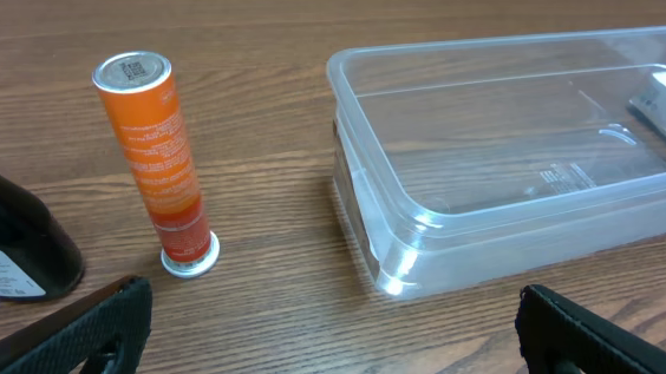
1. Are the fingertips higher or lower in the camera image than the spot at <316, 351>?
higher
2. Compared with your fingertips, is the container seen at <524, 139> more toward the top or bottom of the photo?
top
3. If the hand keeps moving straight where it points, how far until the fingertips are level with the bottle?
7.0 centimeters
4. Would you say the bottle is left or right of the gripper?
left
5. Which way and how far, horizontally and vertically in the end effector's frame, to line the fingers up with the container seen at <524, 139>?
17.2 centimeters to the right and 6.1 centimeters down
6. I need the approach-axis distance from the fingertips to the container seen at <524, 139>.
24.8 centimeters
